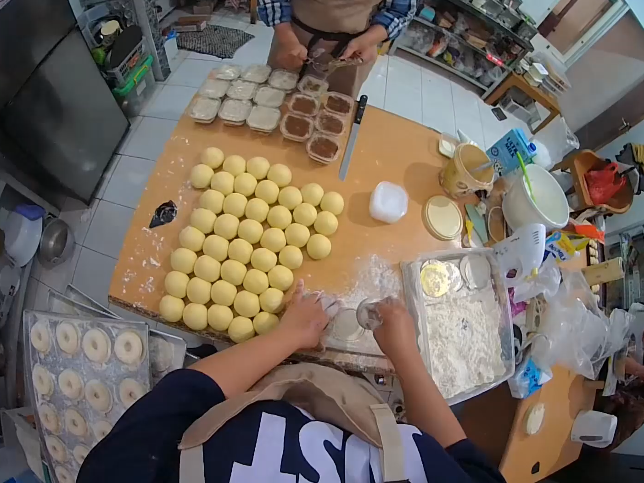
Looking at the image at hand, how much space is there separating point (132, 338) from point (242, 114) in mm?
581

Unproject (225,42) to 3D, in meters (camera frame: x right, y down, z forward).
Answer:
(-0.714, -1.498, 1.636)

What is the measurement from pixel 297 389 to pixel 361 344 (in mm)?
352

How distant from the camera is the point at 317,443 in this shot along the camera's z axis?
20.5 centimetres

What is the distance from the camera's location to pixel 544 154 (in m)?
0.633

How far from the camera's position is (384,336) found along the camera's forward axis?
447 mm

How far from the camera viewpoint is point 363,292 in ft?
2.048

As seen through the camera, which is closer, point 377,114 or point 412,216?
point 412,216

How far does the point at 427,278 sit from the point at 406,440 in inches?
17.96

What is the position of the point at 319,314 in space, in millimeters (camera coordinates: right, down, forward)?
(-4, 137, 521)

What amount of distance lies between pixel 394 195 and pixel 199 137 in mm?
512

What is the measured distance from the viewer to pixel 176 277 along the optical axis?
0.534 m

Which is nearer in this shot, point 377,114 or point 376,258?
point 376,258

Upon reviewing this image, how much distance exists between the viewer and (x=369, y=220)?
2.213ft

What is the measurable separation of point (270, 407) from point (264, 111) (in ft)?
2.148

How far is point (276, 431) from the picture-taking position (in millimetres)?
202

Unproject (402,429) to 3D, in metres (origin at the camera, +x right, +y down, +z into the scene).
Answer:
(0.081, 0.187, 0.229)

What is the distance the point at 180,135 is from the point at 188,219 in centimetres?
24.6

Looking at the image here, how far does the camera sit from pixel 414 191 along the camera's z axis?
72.5 cm

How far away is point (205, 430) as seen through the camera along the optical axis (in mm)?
191
